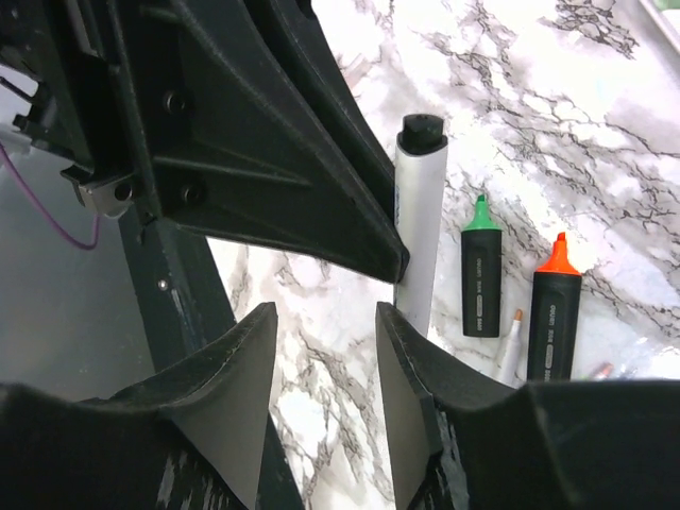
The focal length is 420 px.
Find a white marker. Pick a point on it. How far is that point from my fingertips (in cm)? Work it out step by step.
Where the fingertips would meet: at (325, 312), depth ≈ 14.9 cm
White marker: at (421, 142), depth ≈ 9.7 cm
Forward = object depth - fingertip depth = 9.7 - 14.9 = -5.2 cm
Right of the fingertips ≈ 2.4 cm
Down from the fingertips ≈ -4.6 cm
Distance = sqrt(forward^2 + right^2 + down^2) = sqrt((-5.2)^2 + 2.4^2 + (-4.6)^2) = 7.3 cm
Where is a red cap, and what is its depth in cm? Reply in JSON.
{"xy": [558, 262], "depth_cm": 25.8}
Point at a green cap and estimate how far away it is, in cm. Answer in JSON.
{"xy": [482, 222], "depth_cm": 28.7}
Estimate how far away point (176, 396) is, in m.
0.070
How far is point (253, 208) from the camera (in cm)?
13.1
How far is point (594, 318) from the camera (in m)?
0.255
